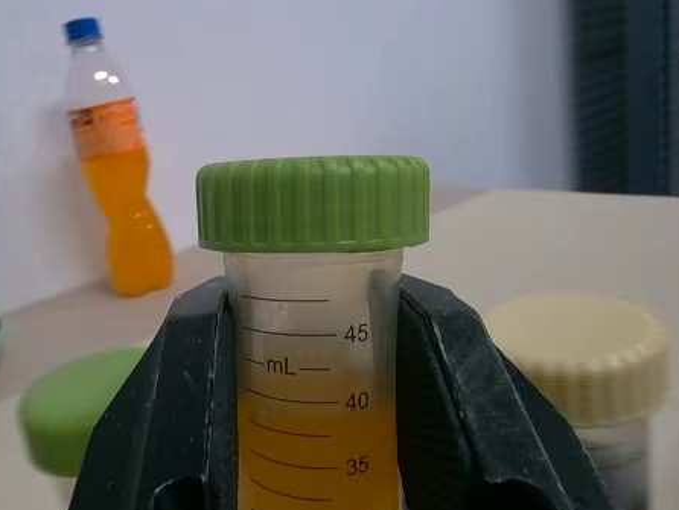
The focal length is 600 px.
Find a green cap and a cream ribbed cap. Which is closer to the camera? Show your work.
Green cap: at (297, 203), depth ≈ 7.5 cm
Cream ribbed cap: at (594, 355), depth ≈ 11.1 cm
Comparison: 7.5 < 11.1
Answer: green cap
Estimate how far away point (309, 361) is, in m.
0.082
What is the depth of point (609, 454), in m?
0.116
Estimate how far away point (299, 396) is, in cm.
8.4
